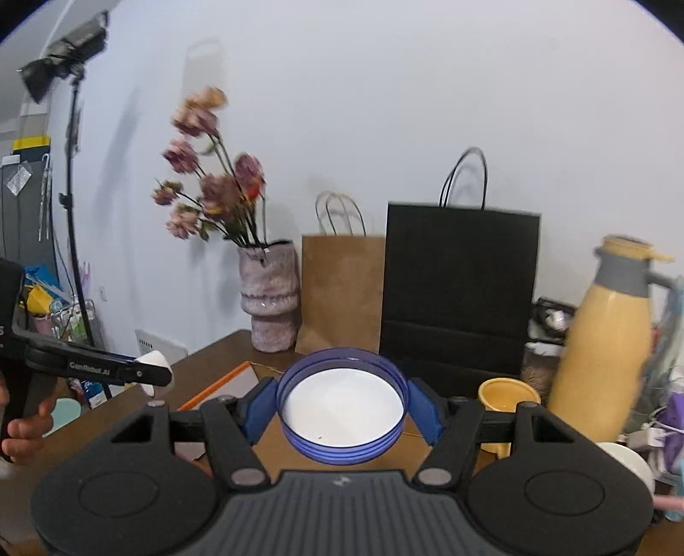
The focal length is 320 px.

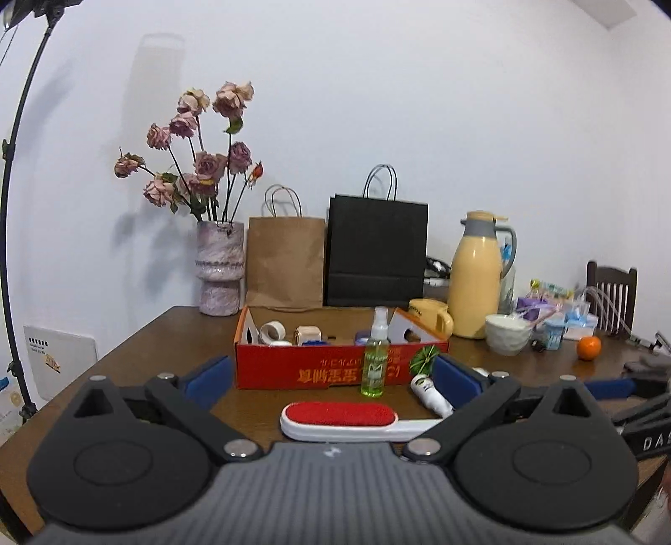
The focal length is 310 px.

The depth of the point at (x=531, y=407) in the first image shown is 0.081 meters.
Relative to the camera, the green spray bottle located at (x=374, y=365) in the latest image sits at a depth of 0.412 meters.
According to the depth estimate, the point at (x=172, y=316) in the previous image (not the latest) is 1.060 meters from the camera.
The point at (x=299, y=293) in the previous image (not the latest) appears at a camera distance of 0.723 meters.
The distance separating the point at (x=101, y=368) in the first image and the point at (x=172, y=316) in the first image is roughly 0.990 meters.
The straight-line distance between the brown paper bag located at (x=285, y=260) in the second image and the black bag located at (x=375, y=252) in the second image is 0.234 meters.
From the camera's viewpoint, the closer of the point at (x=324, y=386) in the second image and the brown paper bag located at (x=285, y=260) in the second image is the point at (x=324, y=386) in the second image.
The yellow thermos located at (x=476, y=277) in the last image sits 0.699 meters from the camera.
